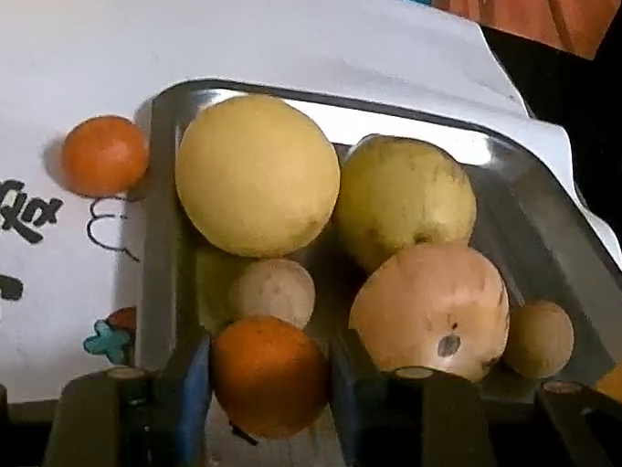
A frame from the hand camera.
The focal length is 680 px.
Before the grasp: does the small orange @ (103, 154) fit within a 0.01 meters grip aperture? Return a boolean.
False
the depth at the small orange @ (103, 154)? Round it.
0.24 meters or so.
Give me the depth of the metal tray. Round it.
About 0.30 meters from the camera.
